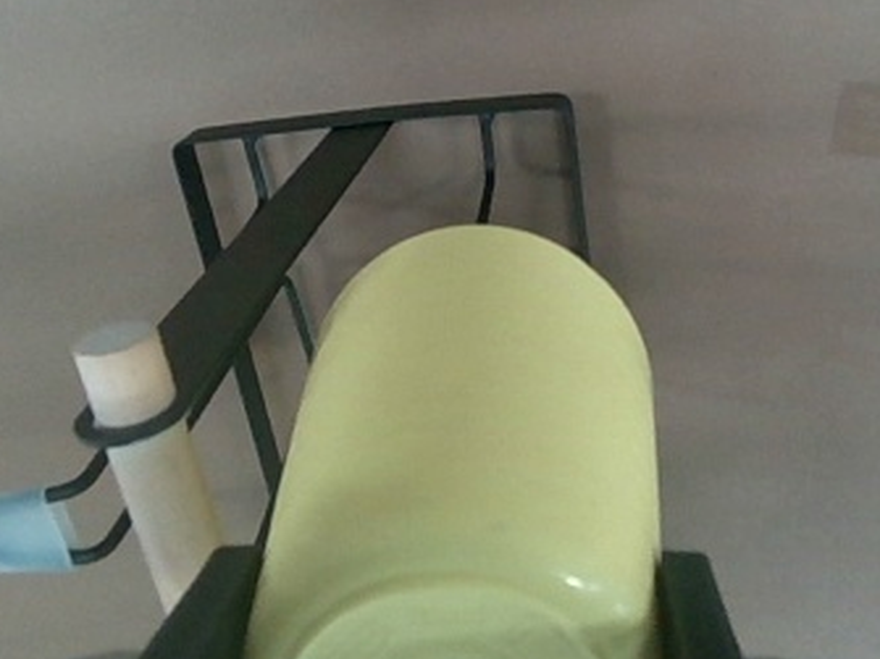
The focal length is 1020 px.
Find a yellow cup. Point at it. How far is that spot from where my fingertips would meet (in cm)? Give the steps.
Where the fingertips would meet: at (467, 599), depth: about 16.4 cm
Yellow cup: at (479, 492), depth: about 13.8 cm
Ahead = object depth - fingertip depth = 13.8 - 16.4 = -2.6 cm
Right of the fingertips: about 0.3 cm
Down from the fingertips: about -2.4 cm
Distance = sqrt(ahead^2 + right^2 + down^2) = sqrt((-2.6)^2 + 0.3^2 + (-2.4)^2) = 3.6 cm
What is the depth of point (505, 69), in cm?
32.0
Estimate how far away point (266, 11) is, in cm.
32.0
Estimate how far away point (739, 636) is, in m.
0.401
